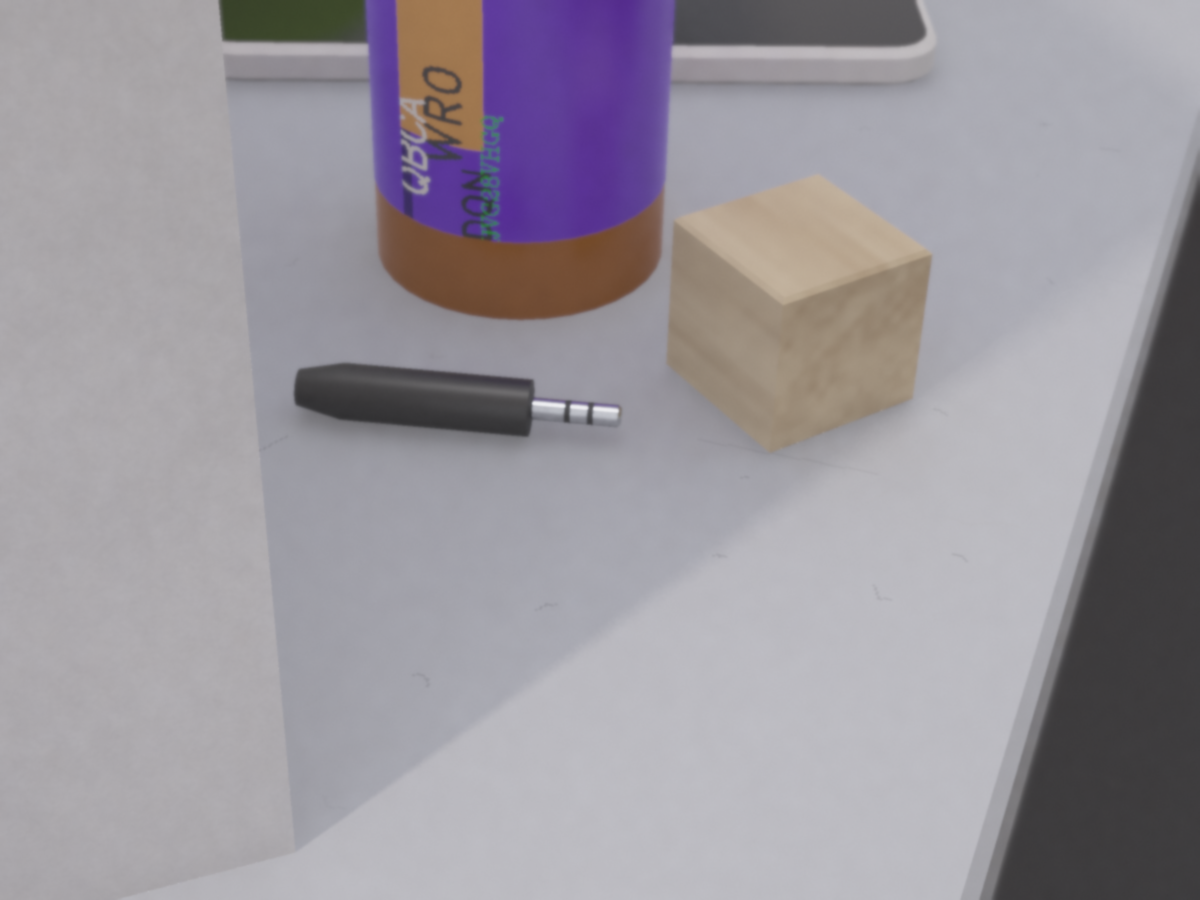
Q1. For the cube at (x=796, y=310) and pixel (x=38, y=720), which is farther from the camera?
(A) the cube at (x=796, y=310)
(B) pixel (x=38, y=720)
A1. (A) the cube at (x=796, y=310)

Q2. Determine whether pixel (x=43, y=227) is positioned farther from the camera than the plug at (x=439, y=399).
(A) No
(B) Yes
A2. (A) No

Q3. Is the distance from the camera to pixel (x=765, y=180) smaller than the distance from the camera to pixel (x=188, y=559)?
(A) Yes
(B) No
A3. (B) No

Q4. Estimate depth: pixel (x=700, y=110).
(A) 779mm
(B) 215mm
(C) 113mm
(D) 409mm
A4. (D) 409mm

Q5. Report the depth value at pixel (x=832, y=596).
(A) 454mm
(B) 189mm
(C) 122mm
(D) 293mm
A5. (D) 293mm

Q6. Next, the distance between the cube at (x=796, y=310) and the plug at (x=439, y=399).
(A) 56mm
(B) 84mm
A6. (A) 56mm

Q7. How far away from the viewer does pixel (x=254, y=817) sit?
(A) 246mm
(B) 105mm
(C) 161mm
A7. (A) 246mm

